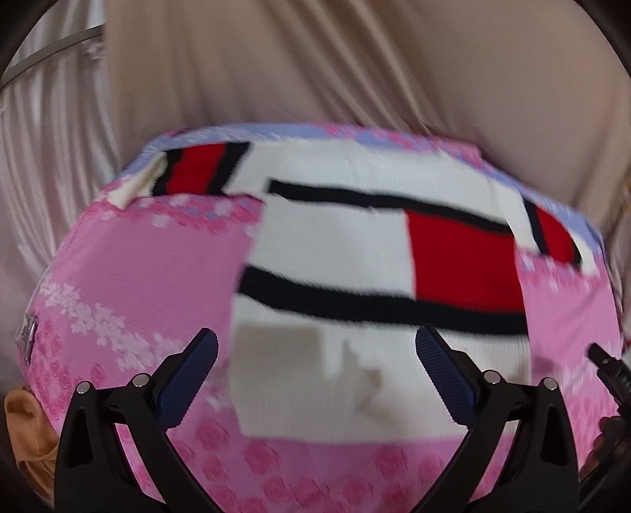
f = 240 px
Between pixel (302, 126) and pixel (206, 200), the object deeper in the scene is pixel (302, 126).
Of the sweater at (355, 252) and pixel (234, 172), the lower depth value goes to the sweater at (355, 252).
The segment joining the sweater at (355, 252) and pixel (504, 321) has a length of 23.3 centimetres.
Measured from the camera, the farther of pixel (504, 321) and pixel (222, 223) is pixel (222, 223).
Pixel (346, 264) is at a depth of 29.6 centimetres.
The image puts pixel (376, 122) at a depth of 56.9 centimetres.
